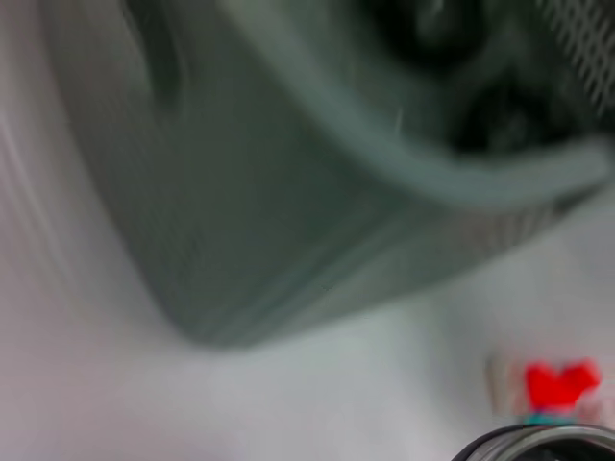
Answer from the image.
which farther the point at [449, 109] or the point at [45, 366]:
the point at [449, 109]
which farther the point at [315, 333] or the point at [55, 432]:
the point at [315, 333]
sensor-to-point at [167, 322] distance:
0.290 m
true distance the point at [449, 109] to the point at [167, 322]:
0.262 m
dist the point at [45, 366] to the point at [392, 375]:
0.178 m
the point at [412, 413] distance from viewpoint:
0.323 m
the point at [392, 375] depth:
0.328 m
